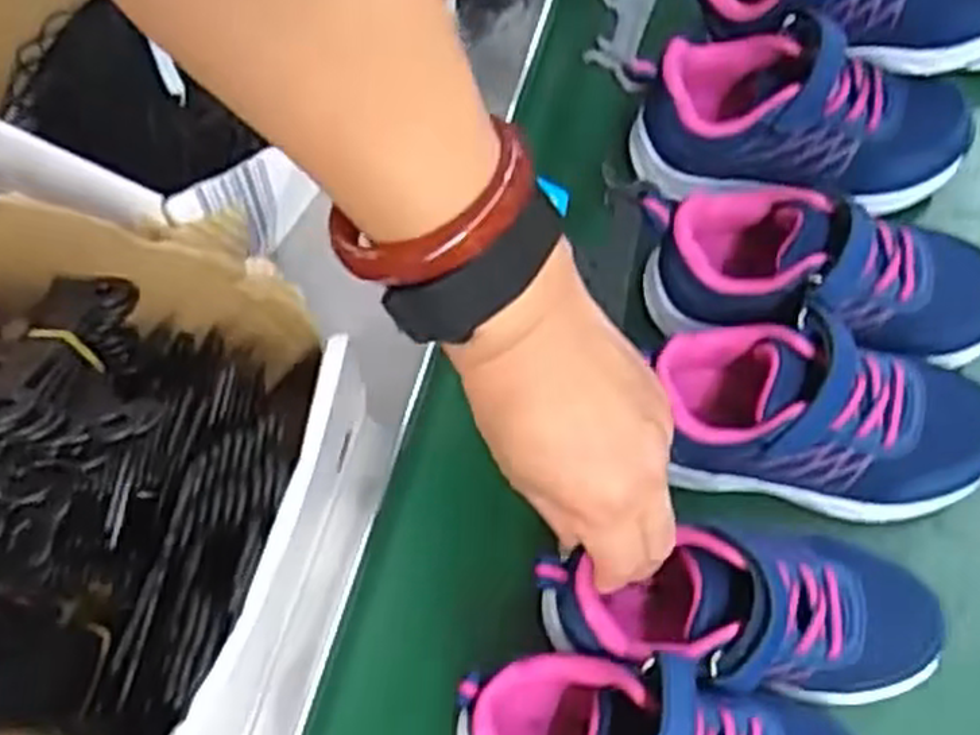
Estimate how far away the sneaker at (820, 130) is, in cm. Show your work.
Edge pixels: (638, 98), (973, 128)
Real size across the view ≈ 16.9 cm
Apparent size = √((973 - 638)² + (128 - 98)²) = 336 px
Focal length ≈ 990 px
Distance from the camera = focal length × real size / apparent size = 990 × 16.9 / 336 = 49.8 cm
